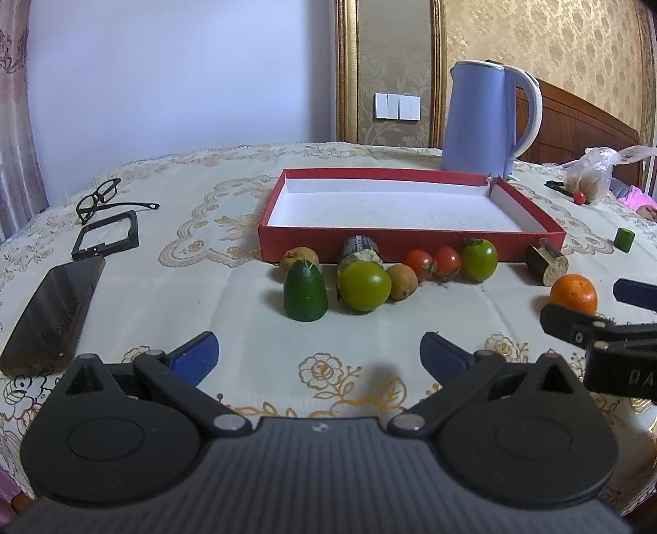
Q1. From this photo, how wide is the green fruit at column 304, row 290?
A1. 28mm.

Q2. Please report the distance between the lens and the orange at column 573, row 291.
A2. 172mm.

